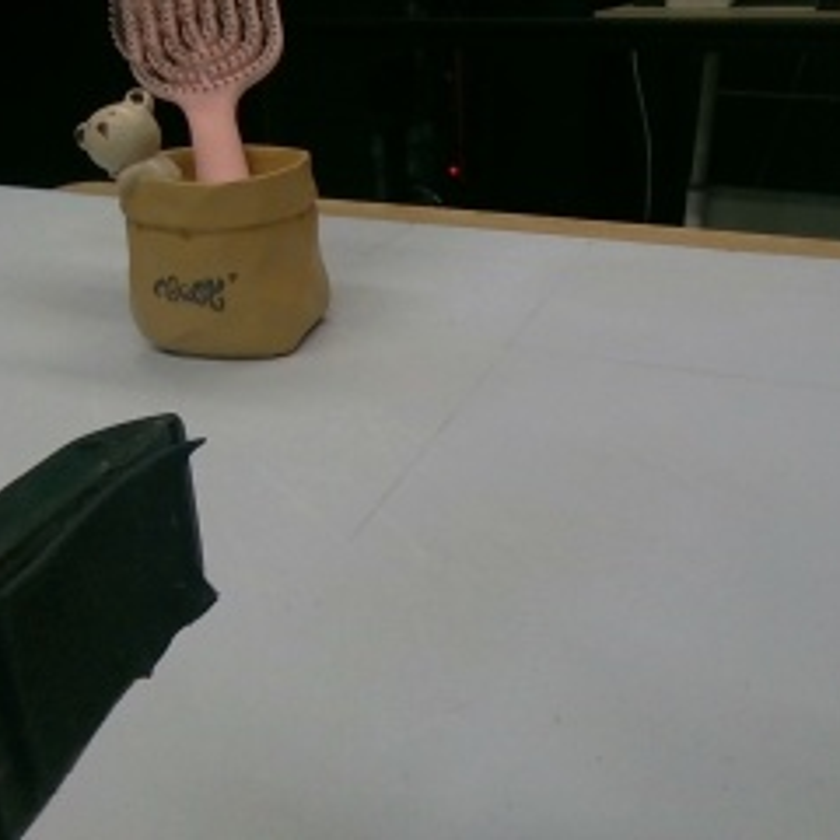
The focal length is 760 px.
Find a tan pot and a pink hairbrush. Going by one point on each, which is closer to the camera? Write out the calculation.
Tan pot: at (232, 292), depth: about 30.6 cm
Pink hairbrush: at (201, 43), depth: about 33.9 cm
Compare the depths: 30.6 < 33.9
Closer to the camera: tan pot
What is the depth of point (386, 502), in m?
0.240
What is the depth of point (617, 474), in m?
0.250
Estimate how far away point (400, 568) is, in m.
0.214
